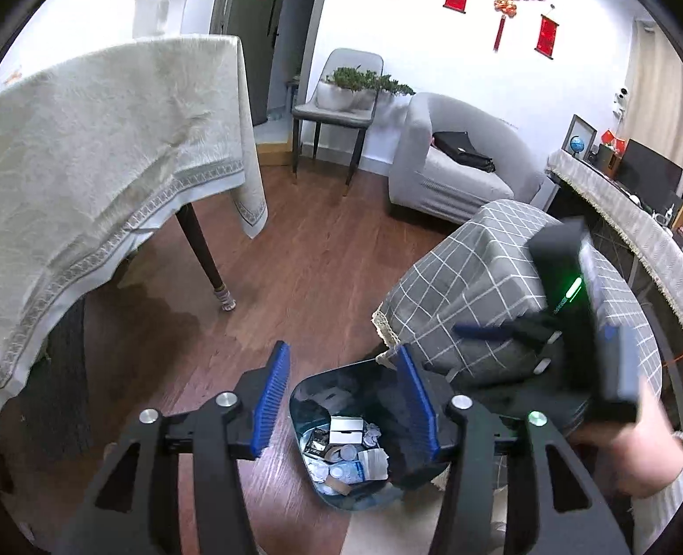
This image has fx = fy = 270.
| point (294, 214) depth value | 121.7 cm |
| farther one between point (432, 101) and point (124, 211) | point (432, 101) |
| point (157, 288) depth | 77.6 cm |
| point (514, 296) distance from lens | 25.6 cm |
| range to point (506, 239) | 32.8 cm |
